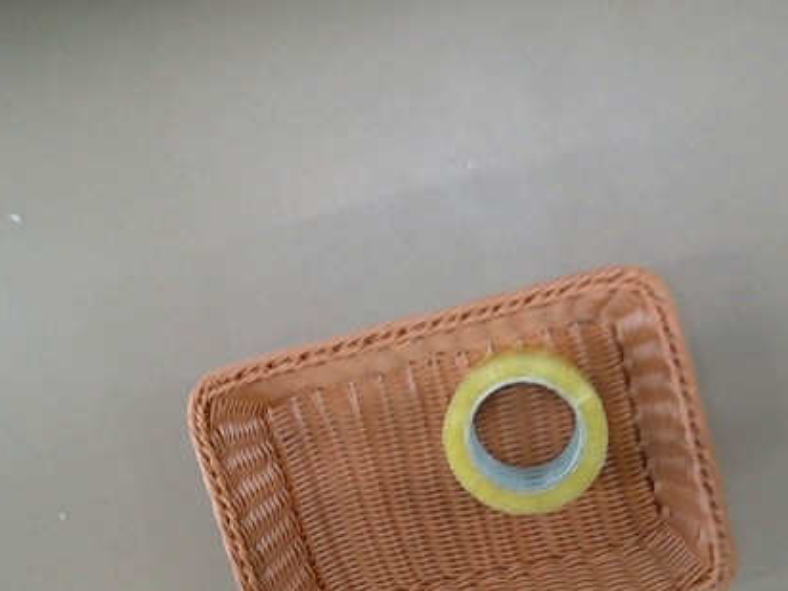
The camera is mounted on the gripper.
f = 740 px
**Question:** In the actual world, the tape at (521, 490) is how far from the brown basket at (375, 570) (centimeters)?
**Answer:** About 14.9 cm.

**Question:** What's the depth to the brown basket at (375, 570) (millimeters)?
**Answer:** I'd estimate 586 mm.

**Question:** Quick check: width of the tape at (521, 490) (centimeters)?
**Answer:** About 11.0 cm, judging by the image.

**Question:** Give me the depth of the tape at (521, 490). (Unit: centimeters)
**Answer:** It's 51.5 cm away.

